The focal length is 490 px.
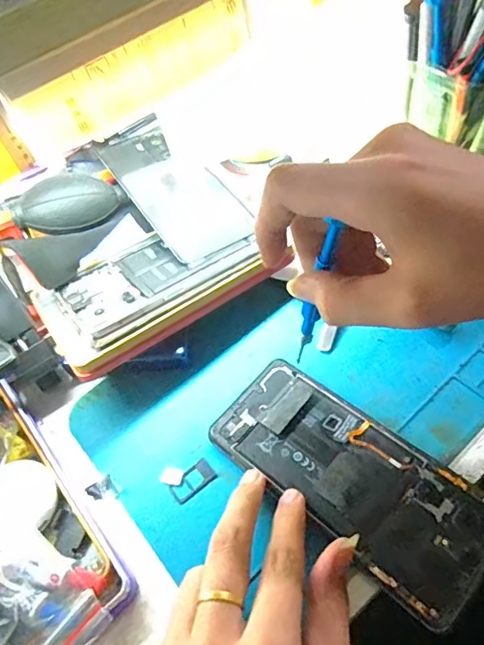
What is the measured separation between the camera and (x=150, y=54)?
0.902 ft

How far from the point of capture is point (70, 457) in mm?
320

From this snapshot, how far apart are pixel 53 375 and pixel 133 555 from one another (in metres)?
0.14

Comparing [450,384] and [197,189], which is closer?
[450,384]

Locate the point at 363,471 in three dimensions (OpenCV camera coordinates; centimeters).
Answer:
(6.8, 8.4, 27.7)

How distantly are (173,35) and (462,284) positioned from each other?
0.21 metres

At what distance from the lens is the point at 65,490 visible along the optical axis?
29.2 centimetres

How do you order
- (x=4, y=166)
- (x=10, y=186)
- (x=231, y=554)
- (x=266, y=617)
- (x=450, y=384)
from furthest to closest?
(x=10, y=186), (x=450, y=384), (x=4, y=166), (x=231, y=554), (x=266, y=617)

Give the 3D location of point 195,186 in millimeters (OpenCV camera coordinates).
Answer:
(-38, -113, 410)

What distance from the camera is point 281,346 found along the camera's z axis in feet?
1.12

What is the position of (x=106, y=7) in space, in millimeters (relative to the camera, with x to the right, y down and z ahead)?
(-69, -161, 250)

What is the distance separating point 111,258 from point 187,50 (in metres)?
0.16

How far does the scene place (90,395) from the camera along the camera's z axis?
1.139ft

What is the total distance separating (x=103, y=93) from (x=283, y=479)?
24.0 centimetres

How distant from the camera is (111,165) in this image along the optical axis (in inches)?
16.69

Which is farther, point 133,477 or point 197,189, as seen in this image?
point 197,189

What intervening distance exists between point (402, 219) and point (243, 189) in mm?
239

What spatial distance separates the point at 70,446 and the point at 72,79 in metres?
0.22

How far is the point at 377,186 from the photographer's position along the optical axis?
0.602 feet

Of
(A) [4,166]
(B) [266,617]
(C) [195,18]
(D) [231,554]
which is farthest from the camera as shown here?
(C) [195,18]

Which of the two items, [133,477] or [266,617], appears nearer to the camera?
[266,617]

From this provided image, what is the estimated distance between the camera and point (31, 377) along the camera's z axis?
1.134 feet

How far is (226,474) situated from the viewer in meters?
0.30
